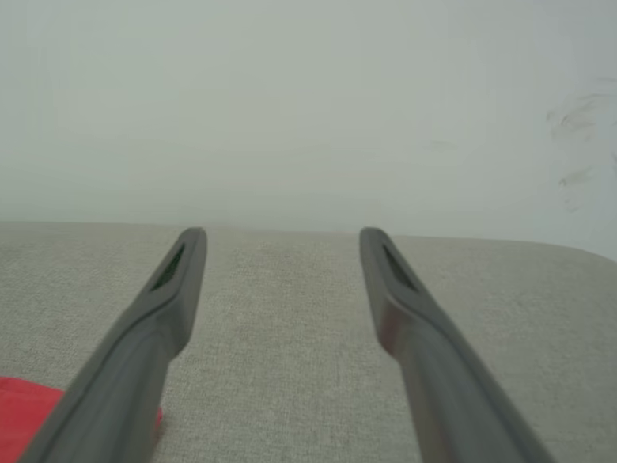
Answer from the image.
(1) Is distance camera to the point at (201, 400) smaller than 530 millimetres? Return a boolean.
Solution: True
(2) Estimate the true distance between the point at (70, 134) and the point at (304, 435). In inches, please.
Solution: Close to 26.3 inches.
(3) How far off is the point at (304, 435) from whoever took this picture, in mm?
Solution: 235 millimetres or so.
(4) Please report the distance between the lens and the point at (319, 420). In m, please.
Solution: Depth: 0.244 metres.
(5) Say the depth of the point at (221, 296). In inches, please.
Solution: Somewhere near 13.7 inches.
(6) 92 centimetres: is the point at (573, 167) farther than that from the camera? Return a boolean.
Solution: False
